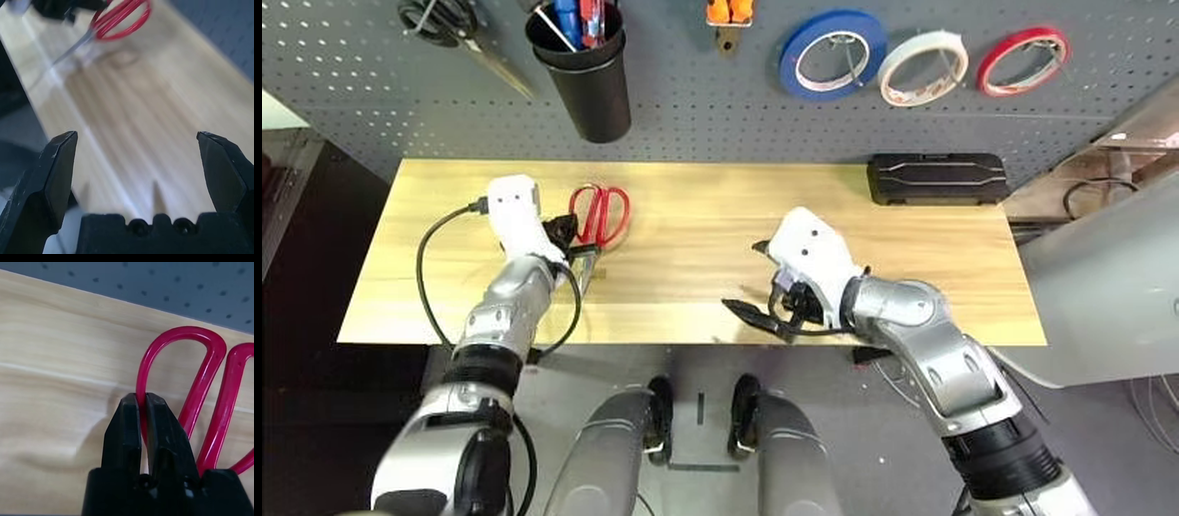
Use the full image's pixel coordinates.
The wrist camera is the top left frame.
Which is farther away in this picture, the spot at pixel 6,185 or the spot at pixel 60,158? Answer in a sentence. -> Of the spot at pixel 6,185 and the spot at pixel 60,158, the one farther from the camera is the spot at pixel 6,185.
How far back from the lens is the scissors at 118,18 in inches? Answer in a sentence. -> Judging by eye, the scissors at 118,18 are 12.1 inches from the camera.
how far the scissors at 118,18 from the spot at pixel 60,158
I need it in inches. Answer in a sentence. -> The straight-line distance between the scissors at 118,18 and the spot at pixel 60,158 is 10.8 inches.
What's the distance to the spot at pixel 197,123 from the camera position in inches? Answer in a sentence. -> From where the picture was taken, the spot at pixel 197,123 is about 10.9 inches away.
